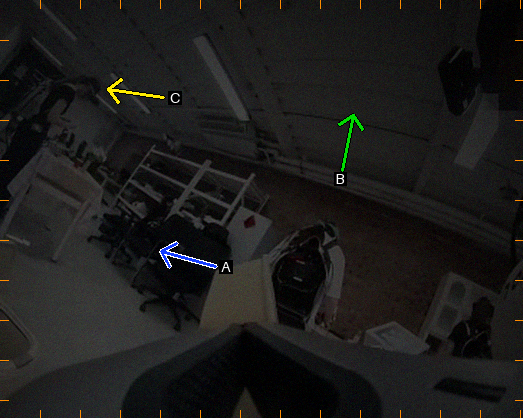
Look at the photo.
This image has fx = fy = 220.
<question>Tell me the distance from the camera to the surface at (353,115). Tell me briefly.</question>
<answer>It's roughly 7.6 ft from the lens.</answer>
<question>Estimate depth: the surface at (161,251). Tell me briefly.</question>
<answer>The camera is 7.3 ft from the surface at (161,251).</answer>
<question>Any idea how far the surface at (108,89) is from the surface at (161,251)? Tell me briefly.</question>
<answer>~14.3 ft</answer>
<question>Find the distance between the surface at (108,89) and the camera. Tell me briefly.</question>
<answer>The depth is 12.9 ft.</answer>
